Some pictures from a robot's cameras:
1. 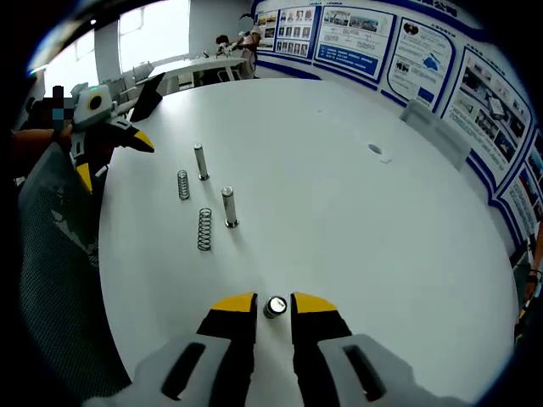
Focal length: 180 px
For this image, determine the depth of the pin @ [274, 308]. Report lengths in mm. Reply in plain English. The image puts the pin @ [274, 308] at a depth of 110 millimeters.
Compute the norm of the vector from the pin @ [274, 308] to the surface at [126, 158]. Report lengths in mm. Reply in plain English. The distance from the pin @ [274, 308] to the surface at [126, 158] is 404 millimeters.
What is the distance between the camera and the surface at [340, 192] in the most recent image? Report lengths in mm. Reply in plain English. The z-distance from the camera to the surface at [340, 192] in the most recent image is 274 millimeters.
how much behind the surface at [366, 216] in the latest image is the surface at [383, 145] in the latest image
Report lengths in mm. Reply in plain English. Depth-wise, the surface at [383, 145] in the latest image exceeds the surface at [366, 216] in the latest image by 166 millimeters.
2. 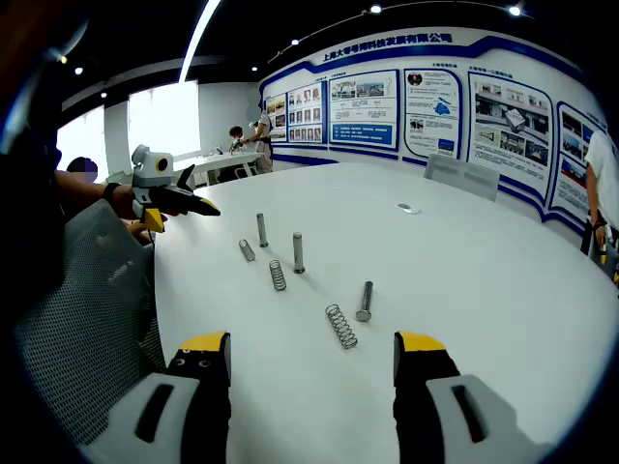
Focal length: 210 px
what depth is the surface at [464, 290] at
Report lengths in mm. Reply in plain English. The range from the camera to the surface at [464, 290] is 232 millimeters.
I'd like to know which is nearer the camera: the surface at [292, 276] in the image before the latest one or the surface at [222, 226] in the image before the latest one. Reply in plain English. The nearer to the camera, of the surface at [292, 276] in the image before the latest one and the surface at [222, 226] in the image before the latest one, is the surface at [292, 276] in the image before the latest one.
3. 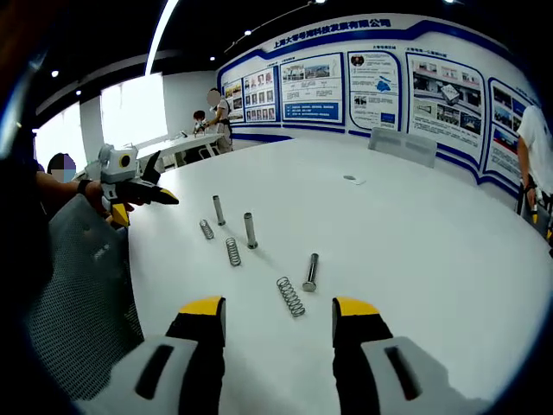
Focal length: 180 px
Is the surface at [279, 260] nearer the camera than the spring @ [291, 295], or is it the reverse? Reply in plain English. For the surface at [279, 260] versus the spring @ [291, 295], closer to the camera is the spring @ [291, 295].
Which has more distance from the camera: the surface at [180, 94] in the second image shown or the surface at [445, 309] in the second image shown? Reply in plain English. Of the surface at [445, 309] in the second image shown and the surface at [180, 94] in the second image shown, the more distant from the viewpoint is the surface at [180, 94] in the second image shown.
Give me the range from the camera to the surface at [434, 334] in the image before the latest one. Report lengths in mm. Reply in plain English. The distance from the camera to the surface at [434, 334] in the image before the latest one is 179 millimeters.
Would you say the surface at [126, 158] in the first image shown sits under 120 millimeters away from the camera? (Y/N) N
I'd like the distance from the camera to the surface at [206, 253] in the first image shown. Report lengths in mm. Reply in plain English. The surface at [206, 253] in the first image shown is at a depth of 190 millimeters.
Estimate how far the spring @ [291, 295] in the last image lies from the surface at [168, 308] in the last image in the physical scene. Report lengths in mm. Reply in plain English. The Euclidean distance from the surface at [168, 308] in the last image to the spring @ [291, 295] in the last image measures 161 millimeters.
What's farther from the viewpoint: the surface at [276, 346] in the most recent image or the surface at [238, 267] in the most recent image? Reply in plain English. Of the pair the surface at [276, 346] in the most recent image and the surface at [238, 267] in the most recent image, the one farther out is the surface at [238, 267] in the most recent image.
